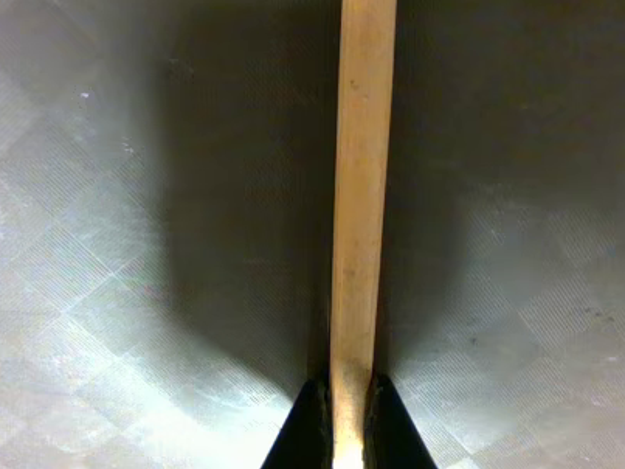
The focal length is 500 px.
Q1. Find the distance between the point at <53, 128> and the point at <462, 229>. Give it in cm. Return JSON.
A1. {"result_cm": 6.7}

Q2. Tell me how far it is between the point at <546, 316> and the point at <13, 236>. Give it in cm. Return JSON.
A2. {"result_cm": 9.4}

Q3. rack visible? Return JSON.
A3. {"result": false}

